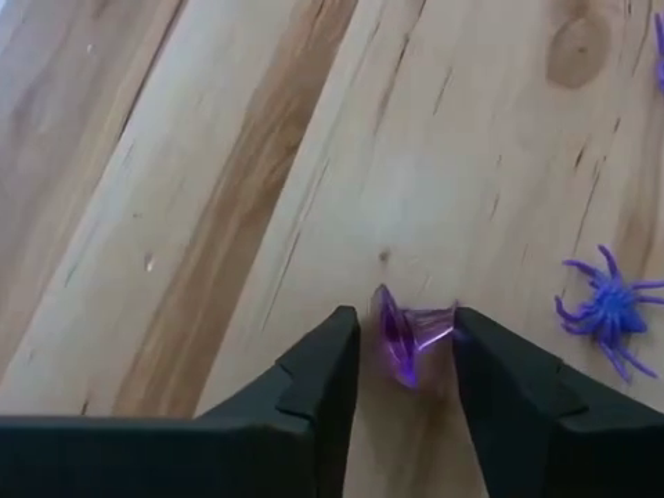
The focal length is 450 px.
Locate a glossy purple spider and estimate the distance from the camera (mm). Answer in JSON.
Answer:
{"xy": [401, 334], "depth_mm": 107}

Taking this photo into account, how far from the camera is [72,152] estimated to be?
11.7 cm

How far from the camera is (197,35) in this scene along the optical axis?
12.4 cm

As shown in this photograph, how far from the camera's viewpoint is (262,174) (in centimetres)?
11.6

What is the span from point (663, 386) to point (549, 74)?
0.089 meters

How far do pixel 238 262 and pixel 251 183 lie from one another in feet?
0.067

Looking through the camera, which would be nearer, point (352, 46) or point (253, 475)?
point (253, 475)

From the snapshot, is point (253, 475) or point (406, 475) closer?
point (253, 475)

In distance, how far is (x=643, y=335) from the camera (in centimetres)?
10.8

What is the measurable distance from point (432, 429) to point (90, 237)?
94 mm

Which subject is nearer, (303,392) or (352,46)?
(303,392)

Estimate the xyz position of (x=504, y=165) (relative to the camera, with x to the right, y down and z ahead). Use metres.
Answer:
(0.046, -0.023, 0.117)

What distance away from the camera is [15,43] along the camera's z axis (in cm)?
12.3

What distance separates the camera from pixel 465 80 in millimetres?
122

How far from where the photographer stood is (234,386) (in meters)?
0.106

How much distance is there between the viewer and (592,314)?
0.355ft

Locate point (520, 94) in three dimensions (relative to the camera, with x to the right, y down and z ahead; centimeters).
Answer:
(5.3, -4.3, 12.1)

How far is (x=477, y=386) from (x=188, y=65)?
4.21 inches
